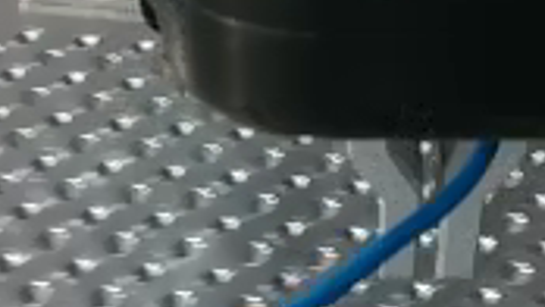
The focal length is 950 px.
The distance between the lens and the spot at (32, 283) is 27.7 cm.
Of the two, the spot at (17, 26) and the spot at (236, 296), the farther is the spot at (17, 26).
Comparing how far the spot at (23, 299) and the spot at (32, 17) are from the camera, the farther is the spot at (32, 17).
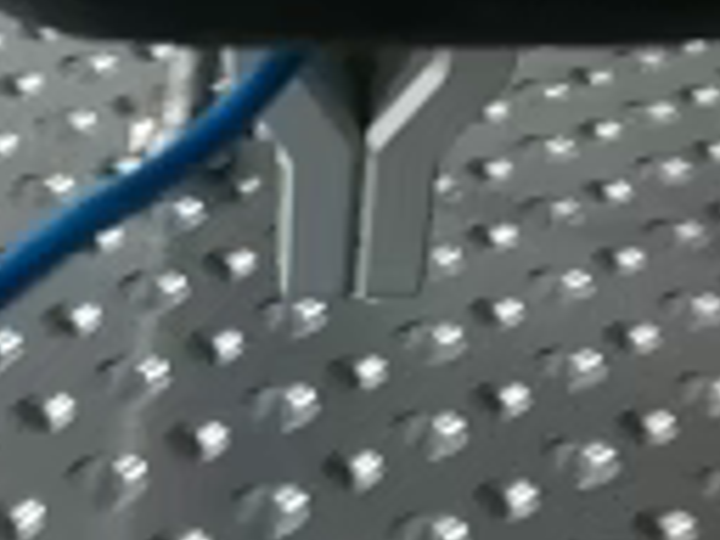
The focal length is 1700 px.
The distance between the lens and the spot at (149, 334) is 23.4 cm.
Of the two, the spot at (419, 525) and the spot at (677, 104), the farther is the spot at (677, 104).
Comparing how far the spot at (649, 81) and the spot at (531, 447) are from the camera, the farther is the spot at (649, 81).
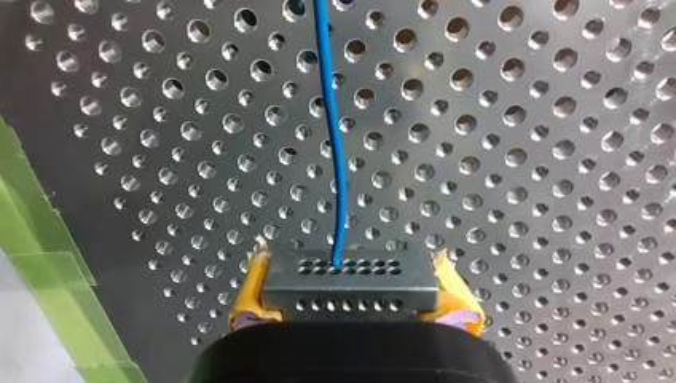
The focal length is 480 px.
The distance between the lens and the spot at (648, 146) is 20.8 cm.
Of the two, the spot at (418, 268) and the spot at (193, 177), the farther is the spot at (193, 177).
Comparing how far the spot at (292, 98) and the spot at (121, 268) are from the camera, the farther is the spot at (121, 268).
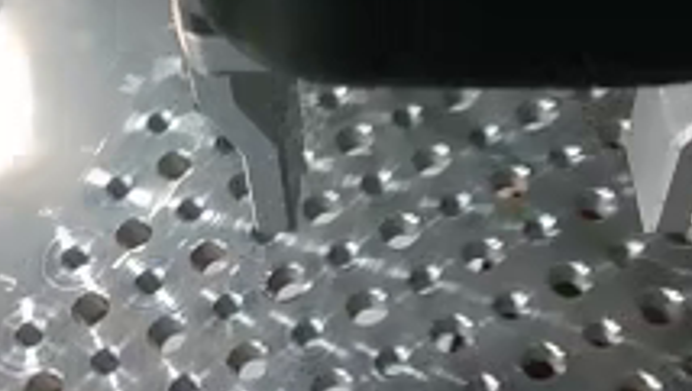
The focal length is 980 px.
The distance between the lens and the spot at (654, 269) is 21.1 cm.
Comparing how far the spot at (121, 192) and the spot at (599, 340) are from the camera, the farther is the spot at (121, 192).
